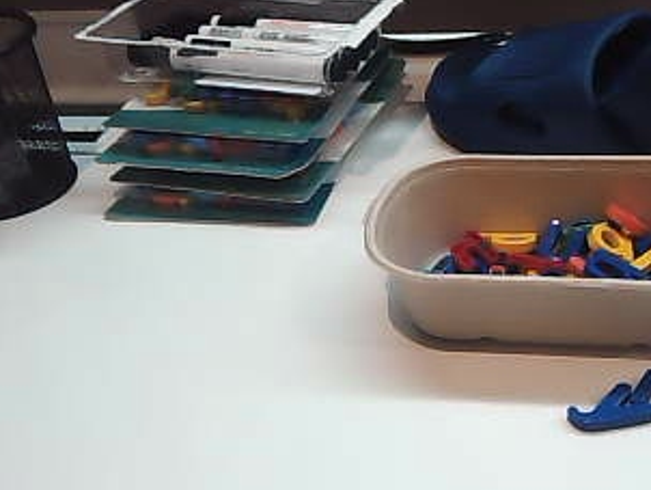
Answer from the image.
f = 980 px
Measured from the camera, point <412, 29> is 74.5cm away.
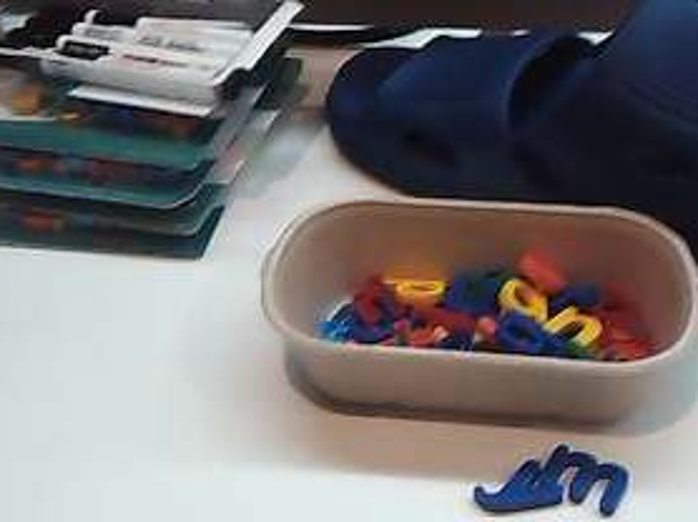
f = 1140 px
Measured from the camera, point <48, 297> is 58.4cm away.
